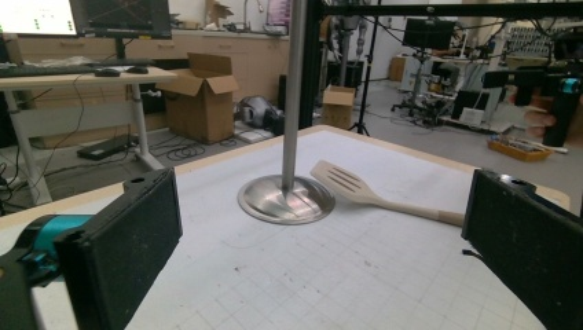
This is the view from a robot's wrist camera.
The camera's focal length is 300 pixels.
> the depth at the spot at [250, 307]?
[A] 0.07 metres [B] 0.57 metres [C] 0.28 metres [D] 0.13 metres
C
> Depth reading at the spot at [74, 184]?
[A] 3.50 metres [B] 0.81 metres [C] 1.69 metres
C
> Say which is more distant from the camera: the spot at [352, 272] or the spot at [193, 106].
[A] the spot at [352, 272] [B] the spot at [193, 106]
B
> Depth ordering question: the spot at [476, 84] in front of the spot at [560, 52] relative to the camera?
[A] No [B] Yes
A
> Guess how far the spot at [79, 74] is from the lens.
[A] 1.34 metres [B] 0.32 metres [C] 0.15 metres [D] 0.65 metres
A
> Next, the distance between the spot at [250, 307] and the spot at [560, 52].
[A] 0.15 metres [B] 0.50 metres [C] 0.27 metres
B
